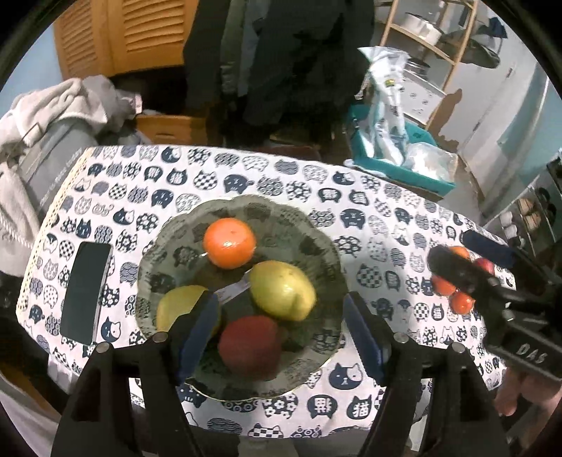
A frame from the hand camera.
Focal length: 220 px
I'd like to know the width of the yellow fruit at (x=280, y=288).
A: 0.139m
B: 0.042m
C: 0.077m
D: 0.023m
C

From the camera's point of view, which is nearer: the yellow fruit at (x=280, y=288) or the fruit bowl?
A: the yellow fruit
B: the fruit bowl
A

